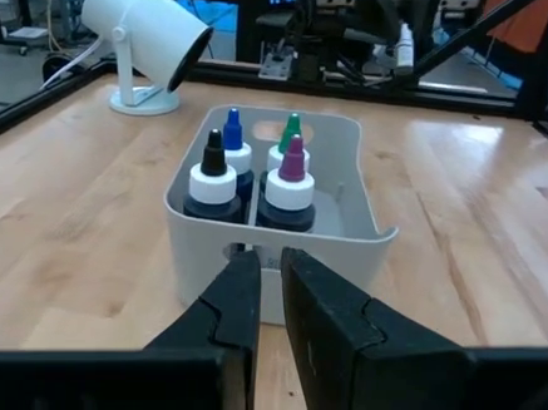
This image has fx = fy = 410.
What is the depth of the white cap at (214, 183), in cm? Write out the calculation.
Physical span ≈ 2.7 cm
Opposite edges: (189, 183), (236, 183)
Span in pixels = 236 - 189 = 47 px
Depth = focal length * physical span / span in pixels = 410 * 2.7 / 47 = 23.6 cm
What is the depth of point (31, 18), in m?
3.726
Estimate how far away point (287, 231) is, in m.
0.236
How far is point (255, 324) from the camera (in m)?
0.067
